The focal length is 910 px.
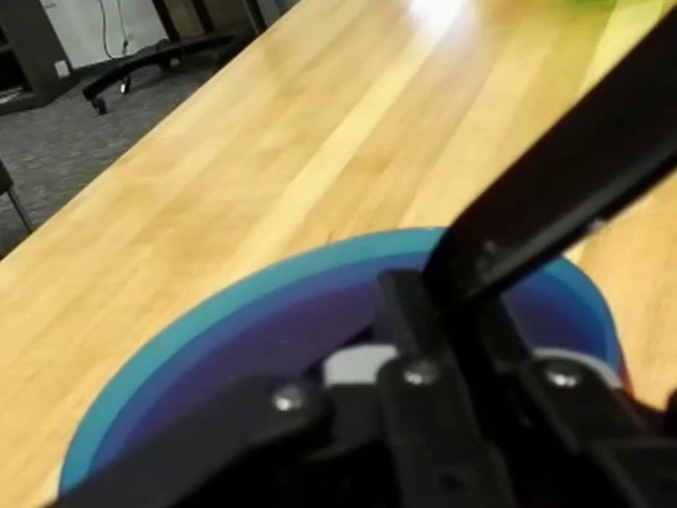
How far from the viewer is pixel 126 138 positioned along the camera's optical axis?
14.431ft

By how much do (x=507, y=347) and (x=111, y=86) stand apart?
5343 millimetres

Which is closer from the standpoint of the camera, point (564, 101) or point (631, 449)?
point (631, 449)

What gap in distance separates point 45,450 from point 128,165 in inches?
11.72

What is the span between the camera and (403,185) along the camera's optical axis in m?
0.417

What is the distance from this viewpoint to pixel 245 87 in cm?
65.4

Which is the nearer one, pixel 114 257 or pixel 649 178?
pixel 649 178

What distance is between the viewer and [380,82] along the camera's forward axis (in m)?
0.554

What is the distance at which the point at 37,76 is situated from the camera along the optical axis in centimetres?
513.3

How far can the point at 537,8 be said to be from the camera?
0.565m

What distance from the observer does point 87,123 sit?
4.910 meters

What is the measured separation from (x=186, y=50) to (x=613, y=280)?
4.895 metres

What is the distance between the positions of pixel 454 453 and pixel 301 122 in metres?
0.454

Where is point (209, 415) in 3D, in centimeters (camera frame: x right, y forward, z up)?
(-1.6, 11.4, -2.0)

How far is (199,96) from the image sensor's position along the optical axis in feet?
2.232

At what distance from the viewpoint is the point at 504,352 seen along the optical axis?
0.457 ft

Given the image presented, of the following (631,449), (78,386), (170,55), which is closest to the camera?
(631,449)

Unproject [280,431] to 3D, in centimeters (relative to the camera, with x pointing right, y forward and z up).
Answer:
(-0.7, 11.1, -2.2)

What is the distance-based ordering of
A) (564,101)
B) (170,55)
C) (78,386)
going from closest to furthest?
(78,386)
(564,101)
(170,55)

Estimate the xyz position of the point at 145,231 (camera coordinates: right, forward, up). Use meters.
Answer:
(-0.103, 0.480, 0.012)

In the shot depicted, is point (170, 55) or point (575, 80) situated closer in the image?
point (575, 80)

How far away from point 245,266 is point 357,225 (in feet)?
0.172
